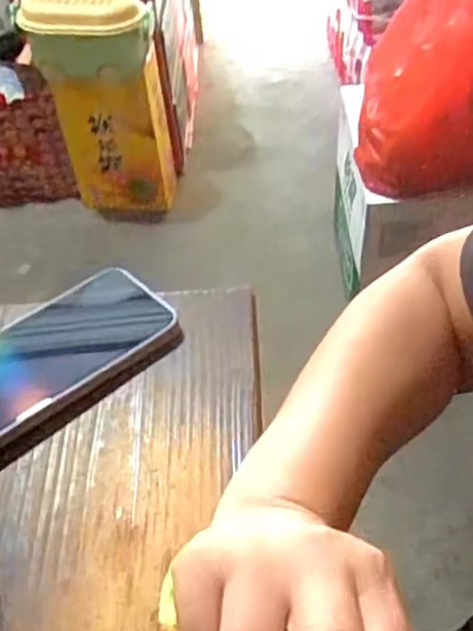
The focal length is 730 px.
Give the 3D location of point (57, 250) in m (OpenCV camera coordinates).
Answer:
(-0.398, -0.138, 1.683)

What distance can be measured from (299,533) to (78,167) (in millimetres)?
1564

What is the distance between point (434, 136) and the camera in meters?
1.156

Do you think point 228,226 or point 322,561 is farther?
point 228,226

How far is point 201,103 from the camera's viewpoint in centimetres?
210.0

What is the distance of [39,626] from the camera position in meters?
0.329

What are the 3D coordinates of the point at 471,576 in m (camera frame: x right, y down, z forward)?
(0.354, 0.391, 1.036)

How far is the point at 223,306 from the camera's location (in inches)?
18.52

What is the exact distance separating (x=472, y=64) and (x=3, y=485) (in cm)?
96.8

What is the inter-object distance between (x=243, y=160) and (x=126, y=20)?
509 millimetres

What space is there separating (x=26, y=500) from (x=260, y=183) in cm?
155.9

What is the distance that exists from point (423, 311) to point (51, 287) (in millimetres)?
1307

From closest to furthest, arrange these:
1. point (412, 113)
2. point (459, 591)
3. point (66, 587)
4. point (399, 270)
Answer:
point (66, 587), point (399, 270), point (459, 591), point (412, 113)

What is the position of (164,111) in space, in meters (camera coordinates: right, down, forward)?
(-0.159, -0.451, 1.725)

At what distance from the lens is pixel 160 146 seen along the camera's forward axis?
1.761 m

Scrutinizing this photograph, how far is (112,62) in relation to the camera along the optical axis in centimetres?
155.0

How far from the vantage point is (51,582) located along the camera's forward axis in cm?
34.5

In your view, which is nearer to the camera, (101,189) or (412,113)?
(412,113)

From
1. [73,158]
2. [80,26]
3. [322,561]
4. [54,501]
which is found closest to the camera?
[322,561]

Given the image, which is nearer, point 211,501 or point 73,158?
point 211,501

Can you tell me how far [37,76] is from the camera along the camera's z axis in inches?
64.36

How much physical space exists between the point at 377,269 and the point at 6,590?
1.000 metres

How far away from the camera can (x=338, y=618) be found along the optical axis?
22.2 cm
